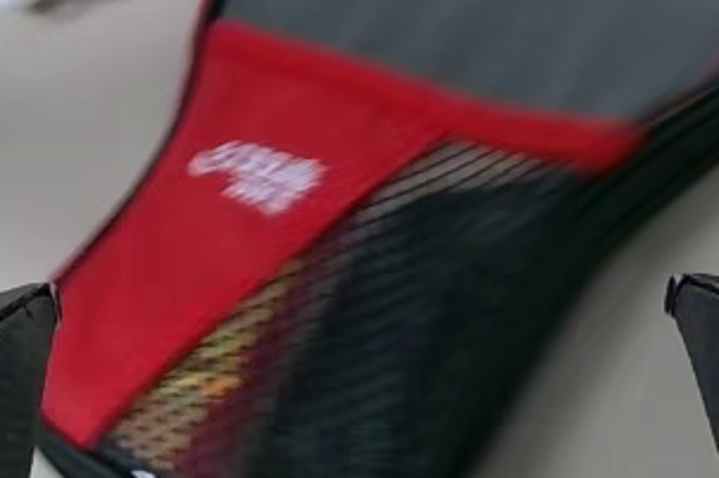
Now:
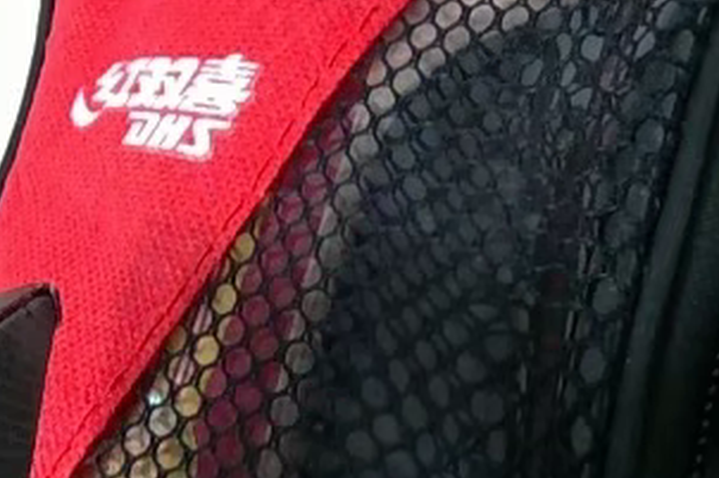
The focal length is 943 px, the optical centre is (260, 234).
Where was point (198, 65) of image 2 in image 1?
[287, 159]
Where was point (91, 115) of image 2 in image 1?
[208, 168]
